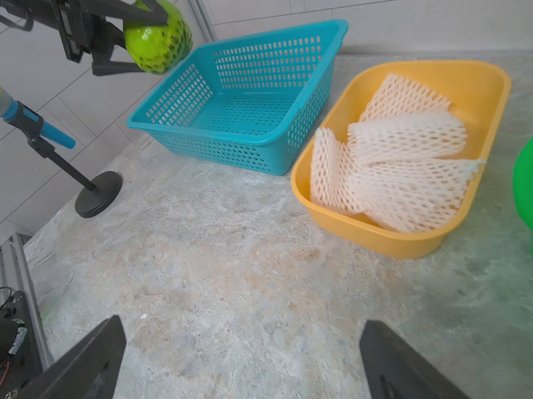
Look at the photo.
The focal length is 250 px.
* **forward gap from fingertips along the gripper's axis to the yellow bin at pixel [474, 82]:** 0.259 m.
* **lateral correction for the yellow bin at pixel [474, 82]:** Right.
